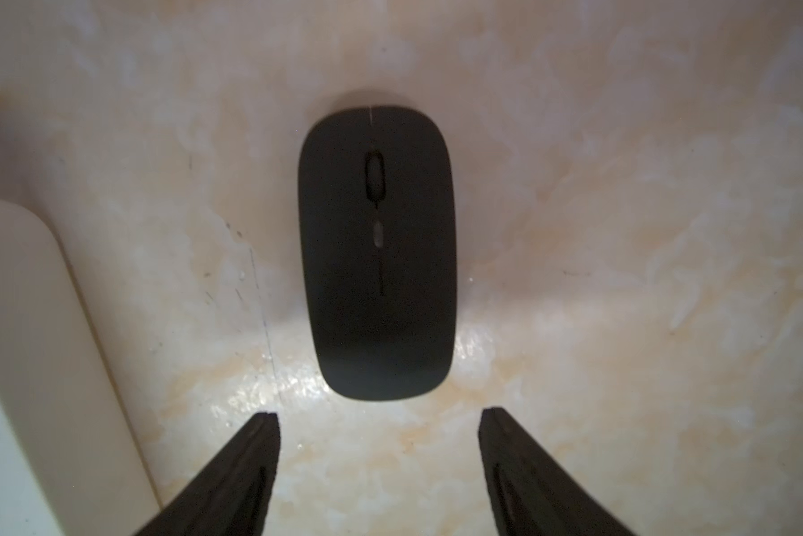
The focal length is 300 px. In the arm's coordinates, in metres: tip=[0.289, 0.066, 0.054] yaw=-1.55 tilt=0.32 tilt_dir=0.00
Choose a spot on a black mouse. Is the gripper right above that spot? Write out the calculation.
Black mouse: at (377, 258)
Spot straight below the gripper: (375, 387)
Gap right in the image ≈ 0.001 m
Gap up in the image ≈ 0.049 m
Image right, in the arm's axes = (cos(yaw), sin(yaw)) = (cos(-1.55), sin(-1.55)) = (0.021, -1.000)
Image up, in the arm's axes = (-sin(yaw), cos(yaw)) = (1.000, 0.021)
Move = gap right * image right + gap up * image up = 0.001 * (0.021, -1.000) + 0.049 * (1.000, 0.021) = (0.049, 0.000) m
Goal = tip + move = (0.289, 0.066) + (0.049, 0.000) = (0.338, 0.066) m
Distance to move = sqrt(0.049^2 + 0.000^2) = 0.049 m
Lined up (within 0.02 m)? 0.049 >= 0.02, so no
